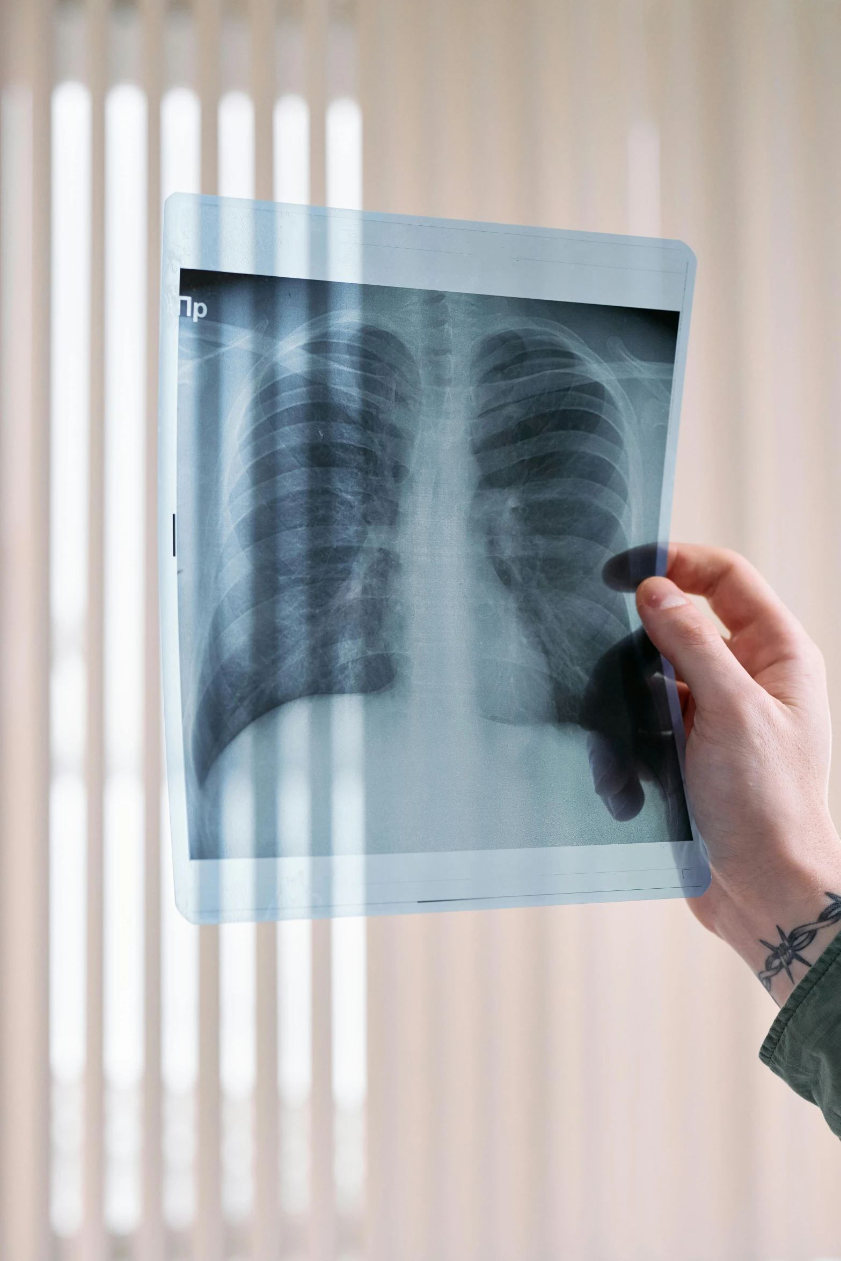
[INFO] further back: the surface at (x=652, y=812) or the surface at (x=285, y=37): surface at (x=285, y=37)
[INFO] measured depth of the x-ray film at (x=417, y=562) (cm): 45.6
[INFO] range to the surface at (x=690, y=628) (cm): 45.5
